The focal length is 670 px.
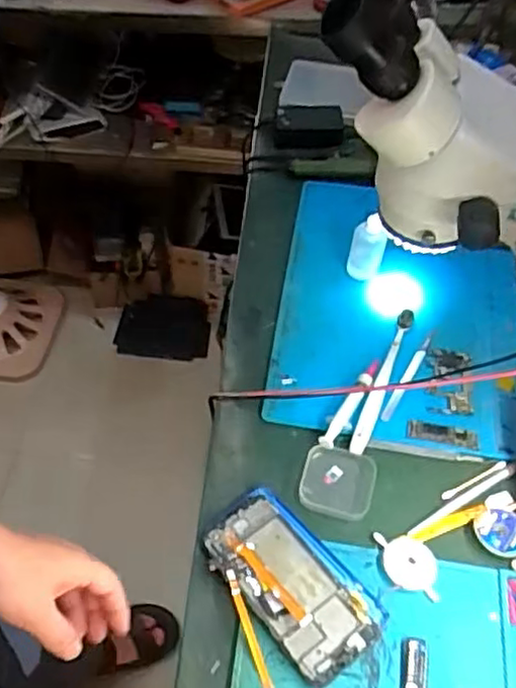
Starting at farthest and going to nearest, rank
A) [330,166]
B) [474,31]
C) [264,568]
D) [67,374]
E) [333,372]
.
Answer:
[67,374]
[474,31]
[330,166]
[333,372]
[264,568]

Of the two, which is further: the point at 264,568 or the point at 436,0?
the point at 436,0

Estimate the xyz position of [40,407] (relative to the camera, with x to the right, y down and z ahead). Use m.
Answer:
(-0.524, 0.154, 1.573)

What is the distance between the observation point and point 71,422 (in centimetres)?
159.8

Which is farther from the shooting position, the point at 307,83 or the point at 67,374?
the point at 67,374

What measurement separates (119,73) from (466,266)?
2.759 ft

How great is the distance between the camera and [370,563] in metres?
0.575

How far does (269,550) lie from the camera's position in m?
0.565

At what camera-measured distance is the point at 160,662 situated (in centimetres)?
121.4

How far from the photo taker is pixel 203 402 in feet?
5.220

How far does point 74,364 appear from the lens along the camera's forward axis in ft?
5.150

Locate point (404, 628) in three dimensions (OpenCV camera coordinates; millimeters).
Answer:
(116, 229, 543)

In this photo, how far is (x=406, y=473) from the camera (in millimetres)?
628

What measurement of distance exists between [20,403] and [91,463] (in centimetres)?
22.7

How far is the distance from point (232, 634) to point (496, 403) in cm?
33.3

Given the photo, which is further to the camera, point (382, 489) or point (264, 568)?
point (382, 489)

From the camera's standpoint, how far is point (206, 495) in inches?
24.54

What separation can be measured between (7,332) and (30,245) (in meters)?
0.250

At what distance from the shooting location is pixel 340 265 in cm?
76.7

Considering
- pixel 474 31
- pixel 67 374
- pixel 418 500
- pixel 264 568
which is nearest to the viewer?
pixel 264 568

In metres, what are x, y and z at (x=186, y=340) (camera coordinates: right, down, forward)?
(-0.175, -0.006, 1.621)

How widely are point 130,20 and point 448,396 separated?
29.51 inches

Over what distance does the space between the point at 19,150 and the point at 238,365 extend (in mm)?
773
